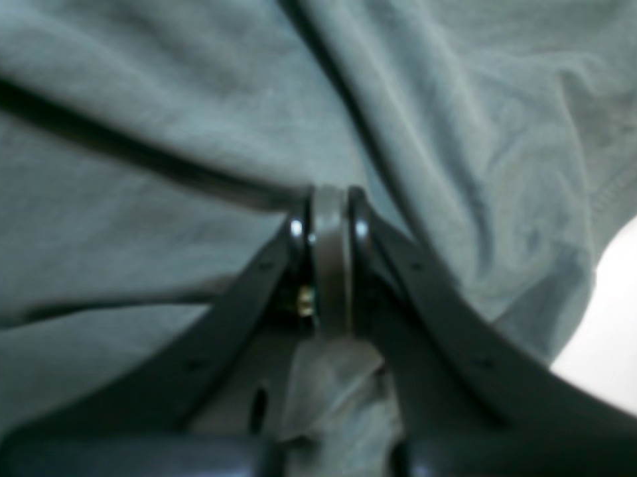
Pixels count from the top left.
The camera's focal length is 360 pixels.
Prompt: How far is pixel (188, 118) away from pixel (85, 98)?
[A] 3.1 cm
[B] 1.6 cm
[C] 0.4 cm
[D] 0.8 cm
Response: [A]

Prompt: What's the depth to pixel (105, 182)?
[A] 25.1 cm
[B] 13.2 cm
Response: [B]

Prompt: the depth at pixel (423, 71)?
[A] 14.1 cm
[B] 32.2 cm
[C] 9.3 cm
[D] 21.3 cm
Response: [A]

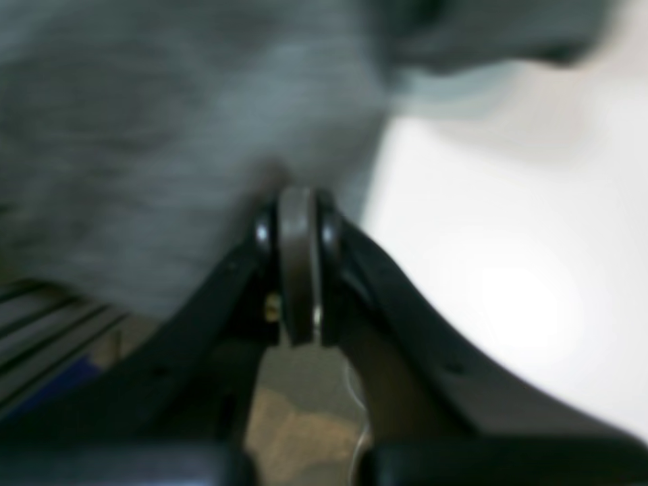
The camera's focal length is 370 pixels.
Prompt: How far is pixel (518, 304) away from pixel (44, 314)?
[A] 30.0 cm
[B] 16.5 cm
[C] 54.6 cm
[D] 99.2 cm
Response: [A]

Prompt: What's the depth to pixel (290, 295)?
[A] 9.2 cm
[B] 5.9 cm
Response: [A]

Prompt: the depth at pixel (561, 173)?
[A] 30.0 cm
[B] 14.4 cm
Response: [B]

